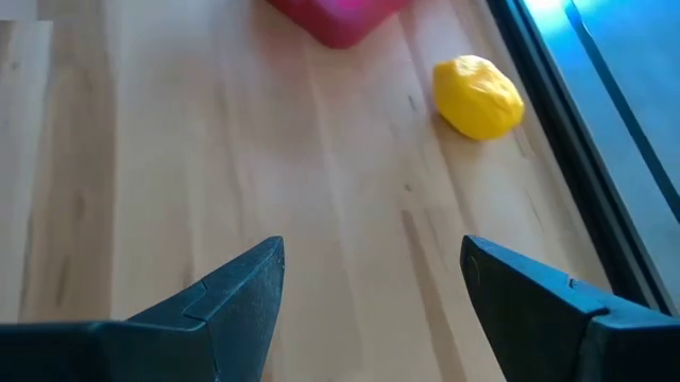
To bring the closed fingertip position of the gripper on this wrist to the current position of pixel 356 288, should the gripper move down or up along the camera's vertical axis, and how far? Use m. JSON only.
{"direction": "down", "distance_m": 0.041}

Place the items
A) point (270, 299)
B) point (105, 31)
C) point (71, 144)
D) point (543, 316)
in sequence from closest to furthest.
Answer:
point (543, 316) < point (270, 299) < point (71, 144) < point (105, 31)

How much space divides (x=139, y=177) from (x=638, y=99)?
2035 mm

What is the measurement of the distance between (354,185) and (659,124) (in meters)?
1.918

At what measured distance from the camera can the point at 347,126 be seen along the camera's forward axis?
0.255 m

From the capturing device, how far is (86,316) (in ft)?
0.607

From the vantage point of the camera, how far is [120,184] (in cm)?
21.3

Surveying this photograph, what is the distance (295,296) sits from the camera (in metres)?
0.206

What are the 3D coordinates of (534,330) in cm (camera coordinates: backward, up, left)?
(-7.2, -2.9, -4.0)

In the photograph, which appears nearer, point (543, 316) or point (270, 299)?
point (543, 316)

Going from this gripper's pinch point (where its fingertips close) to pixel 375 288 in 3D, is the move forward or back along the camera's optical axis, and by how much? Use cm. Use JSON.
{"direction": "forward", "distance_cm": 10.6}

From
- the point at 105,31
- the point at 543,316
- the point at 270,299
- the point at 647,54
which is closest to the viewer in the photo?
the point at 543,316

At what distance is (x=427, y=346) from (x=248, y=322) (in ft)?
0.538

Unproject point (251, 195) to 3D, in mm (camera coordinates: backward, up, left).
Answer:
(-224, -2, 62)

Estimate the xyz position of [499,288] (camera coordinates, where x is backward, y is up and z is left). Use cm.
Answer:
(-8.4, -2.4, -3.8)

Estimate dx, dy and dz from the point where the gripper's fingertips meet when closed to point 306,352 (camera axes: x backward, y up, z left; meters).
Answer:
(-0.087, -0.073, 0.033)

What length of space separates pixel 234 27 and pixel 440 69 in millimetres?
163

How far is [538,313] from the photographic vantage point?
71 millimetres

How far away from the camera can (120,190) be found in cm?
21.2

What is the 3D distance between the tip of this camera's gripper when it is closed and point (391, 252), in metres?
0.120

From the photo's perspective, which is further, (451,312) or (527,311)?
(451,312)

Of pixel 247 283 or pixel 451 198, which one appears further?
pixel 451 198

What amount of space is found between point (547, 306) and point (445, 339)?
159mm

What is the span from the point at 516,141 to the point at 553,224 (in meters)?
0.070

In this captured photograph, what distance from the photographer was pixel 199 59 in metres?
0.255

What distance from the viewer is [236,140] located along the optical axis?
0.237 metres

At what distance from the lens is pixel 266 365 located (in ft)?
0.625
